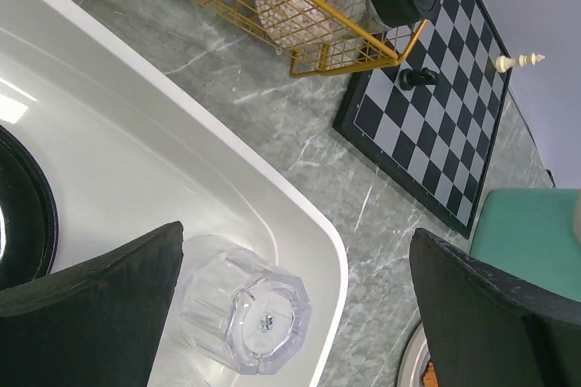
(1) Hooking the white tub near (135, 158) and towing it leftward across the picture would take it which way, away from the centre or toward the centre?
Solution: Away from the centre.
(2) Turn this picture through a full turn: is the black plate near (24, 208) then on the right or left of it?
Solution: Left.
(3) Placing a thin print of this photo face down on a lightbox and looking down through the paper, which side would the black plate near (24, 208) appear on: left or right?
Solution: Right.
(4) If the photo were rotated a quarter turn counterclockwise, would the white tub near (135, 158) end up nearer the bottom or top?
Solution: Bottom.
